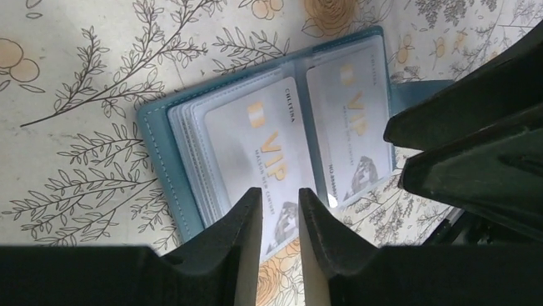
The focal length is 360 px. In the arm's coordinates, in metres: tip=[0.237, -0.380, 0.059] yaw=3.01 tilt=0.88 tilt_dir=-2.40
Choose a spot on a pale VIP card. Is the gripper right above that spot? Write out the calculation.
Pale VIP card: pixel (254, 125)
Where the gripper would land: (242, 172)
Gap right in the picture: about 0.006 m
Gap up in the picture: about 0.022 m
Picture right, in the arm's axes = (cos(yaw), sin(yaw)) = (cos(3.01), sin(3.01)) = (-0.991, 0.131)
Picture up, in the arm's axes = (-sin(yaw), cos(yaw)) = (-0.131, -0.991)
Move = gap right * picture right + gap up * picture up = 0.006 * (-0.991, 0.131) + 0.022 * (-0.131, -0.991) = (-0.009, -0.021) m
Goal = tip + move = (0.237, -0.380) + (-0.009, -0.021) = (0.228, -0.401) m
Length of the move = sqrt((-0.009)^2 + (-0.021)^2) = 0.023 m
Lined up (within 0.02 m)? 0.023 >= 0.02, so no
